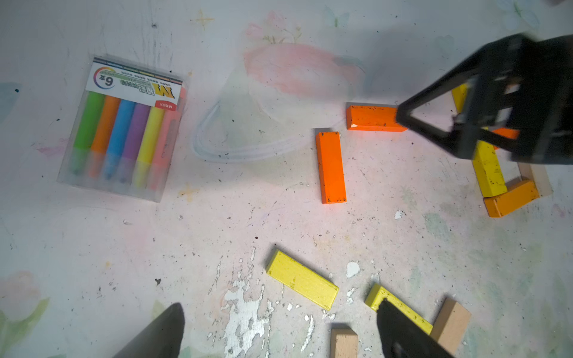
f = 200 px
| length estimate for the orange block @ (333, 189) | 3.4 in. |
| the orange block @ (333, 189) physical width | 1.3 in. |
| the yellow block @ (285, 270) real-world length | 3.5 in. |
